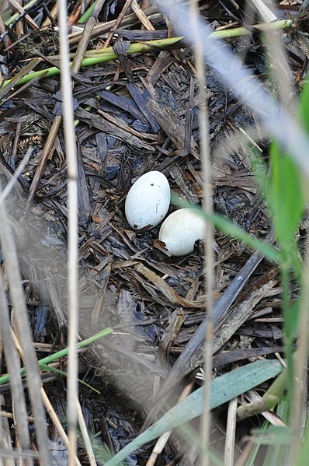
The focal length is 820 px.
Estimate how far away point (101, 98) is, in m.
0.706
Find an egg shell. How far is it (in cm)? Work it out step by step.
Location: (147, 201)
Edges: (134, 229), (160, 172)
Apparent size = √((160 - 134)² + (229 - 172)²) = 63 px
True size ≈ 5.0 cm
Distance from the camera = focal length · true size / apparent size = 820 · 5.0 / 63 = 65.1 cm
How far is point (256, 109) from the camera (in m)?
0.697
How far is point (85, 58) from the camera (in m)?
0.701
